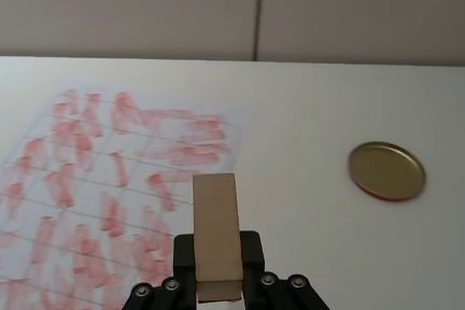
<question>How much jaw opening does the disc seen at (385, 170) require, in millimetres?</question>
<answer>That'd be about 69 millimetres.</answer>
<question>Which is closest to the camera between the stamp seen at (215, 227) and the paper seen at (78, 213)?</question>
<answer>The stamp is nearer the lens.</answer>
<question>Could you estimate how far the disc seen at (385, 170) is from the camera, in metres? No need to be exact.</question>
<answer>0.38 metres or so.</answer>
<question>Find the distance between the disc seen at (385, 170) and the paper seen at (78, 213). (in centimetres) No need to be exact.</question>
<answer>The distance is about 27 centimetres.</answer>
